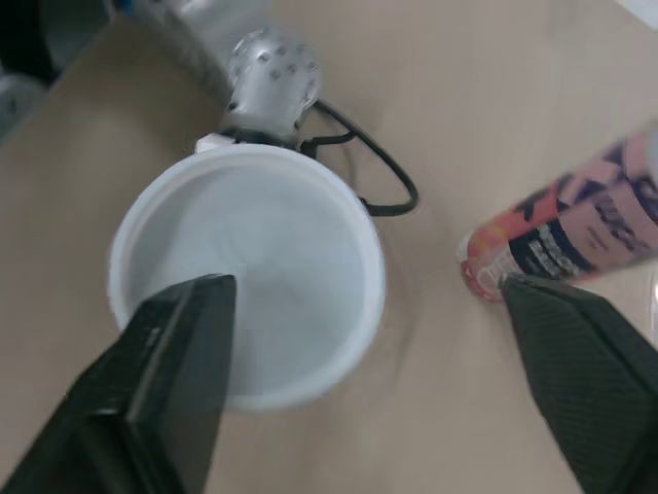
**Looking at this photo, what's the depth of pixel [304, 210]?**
109 mm

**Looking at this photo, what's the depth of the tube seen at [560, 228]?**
225 mm

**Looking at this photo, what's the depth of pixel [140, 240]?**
99 mm

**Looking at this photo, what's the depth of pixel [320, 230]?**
108 mm

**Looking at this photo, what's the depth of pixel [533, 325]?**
86 mm

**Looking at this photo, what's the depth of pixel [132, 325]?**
66 mm

